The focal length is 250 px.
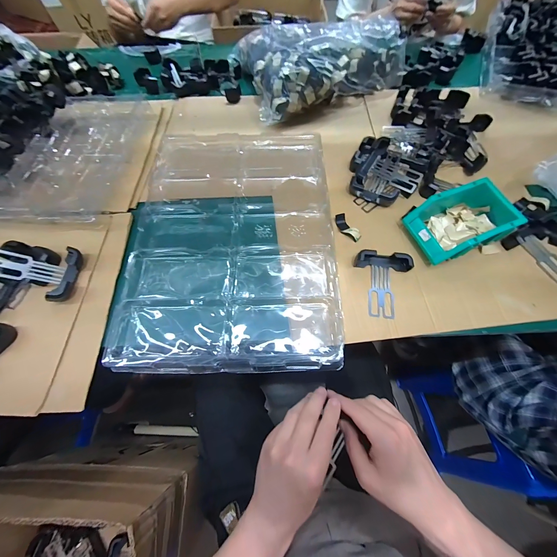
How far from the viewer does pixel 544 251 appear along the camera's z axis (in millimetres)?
463

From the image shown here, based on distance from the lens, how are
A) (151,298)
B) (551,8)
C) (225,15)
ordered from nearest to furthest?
(151,298) < (551,8) < (225,15)

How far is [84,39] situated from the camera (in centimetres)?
112.4

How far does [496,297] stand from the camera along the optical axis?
437 mm

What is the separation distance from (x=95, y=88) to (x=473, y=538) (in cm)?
113.3

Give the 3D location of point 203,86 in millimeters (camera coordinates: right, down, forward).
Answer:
(-205, -525, 676)

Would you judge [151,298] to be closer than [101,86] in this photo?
Yes

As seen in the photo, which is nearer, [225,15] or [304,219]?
[304,219]

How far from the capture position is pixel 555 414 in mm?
490

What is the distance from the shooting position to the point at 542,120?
2.024 feet

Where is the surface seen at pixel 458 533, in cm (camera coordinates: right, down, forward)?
(17.8, 25.3, 24.5)

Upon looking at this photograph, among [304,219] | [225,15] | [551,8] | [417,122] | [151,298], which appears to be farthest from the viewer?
[225,15]

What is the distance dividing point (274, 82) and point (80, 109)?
0.482 meters

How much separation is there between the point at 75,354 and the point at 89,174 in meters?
0.357

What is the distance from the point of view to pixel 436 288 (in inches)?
17.58

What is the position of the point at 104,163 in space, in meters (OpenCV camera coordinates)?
(-0.369, -0.244, 0.523)

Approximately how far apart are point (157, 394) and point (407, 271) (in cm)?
103.5

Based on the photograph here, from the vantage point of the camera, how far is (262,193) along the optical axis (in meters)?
0.535

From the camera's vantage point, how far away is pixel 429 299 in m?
0.437

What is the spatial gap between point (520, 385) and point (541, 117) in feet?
2.164

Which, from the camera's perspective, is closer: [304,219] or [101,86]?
[304,219]

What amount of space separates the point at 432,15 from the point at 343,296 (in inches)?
37.41

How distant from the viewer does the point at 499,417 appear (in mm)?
552
